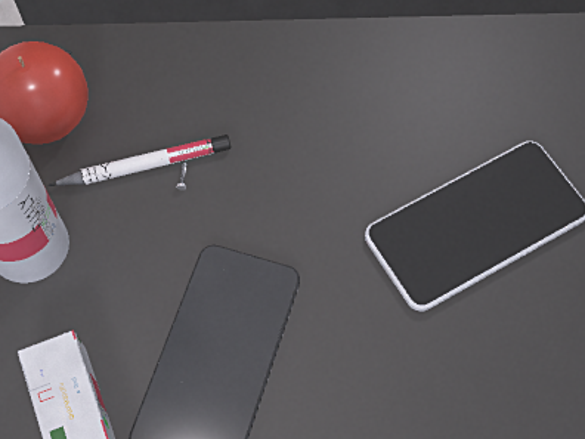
(1) Find the depth of the spot at pixel (x=45, y=160). A rough figure will do.
Solution: Roughly 730 millimetres
(2) Next, the distance between the phone at (x=216, y=362) and the marker at (x=146, y=161). A rough figure will do.
Solution: Roughly 169 millimetres
(3) is the marker at (x=146, y=161) further away than 300 millimetres from cam
(Y/N)
Solution: Y
(4) Between the spot at pixel (x=519, y=178) and the spot at pixel (x=45, y=160), how far is it? A rough figure will do.
Solution: Roughly 368 millimetres
(5) How far apart are the spot at pixel (x=387, y=257) and the spot at pixel (x=312, y=232) in real space, point to point? A rough figure will do.
Solution: Roughly 60 millimetres
(6) From this vantage point, how far off is the spot at pixel (x=185, y=398)? A rough figure will do.
Solution: Roughly 640 millimetres
(7) What's the camera's distance to the phone at (x=216, y=362)? A rough figure will do.
Solution: Roughly 650 millimetres
